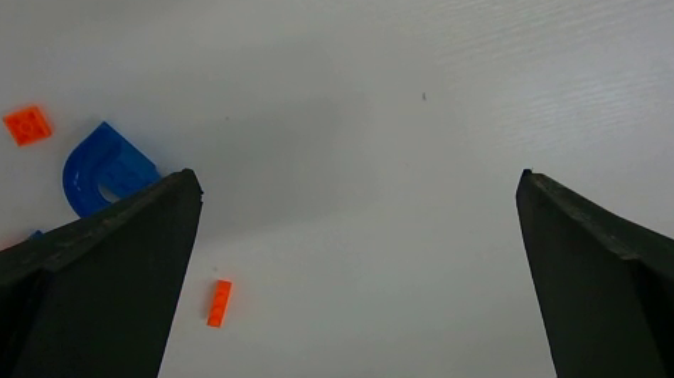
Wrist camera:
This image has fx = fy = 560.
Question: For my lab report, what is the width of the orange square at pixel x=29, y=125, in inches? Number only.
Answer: 0.7

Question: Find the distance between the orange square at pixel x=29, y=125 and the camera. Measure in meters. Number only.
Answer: 0.265

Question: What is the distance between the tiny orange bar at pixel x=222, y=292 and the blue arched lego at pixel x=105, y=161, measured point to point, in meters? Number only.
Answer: 0.095

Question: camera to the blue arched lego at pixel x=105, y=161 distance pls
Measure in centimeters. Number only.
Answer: 26.4

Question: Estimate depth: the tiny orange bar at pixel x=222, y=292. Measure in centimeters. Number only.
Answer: 30.2

